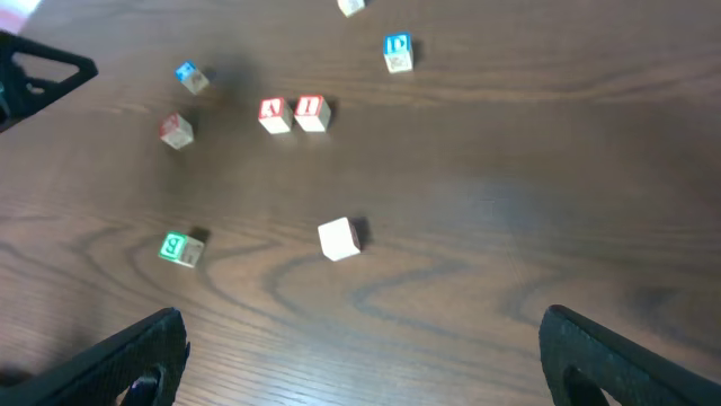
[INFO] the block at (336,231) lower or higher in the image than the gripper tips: higher
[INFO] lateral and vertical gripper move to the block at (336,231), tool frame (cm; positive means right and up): [-2.2, -10.3]
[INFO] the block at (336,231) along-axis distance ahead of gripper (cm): 23.8
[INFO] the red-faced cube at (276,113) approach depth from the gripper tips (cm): 37.0
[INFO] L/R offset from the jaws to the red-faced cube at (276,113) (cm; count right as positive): -9.9
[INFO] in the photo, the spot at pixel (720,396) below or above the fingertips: below
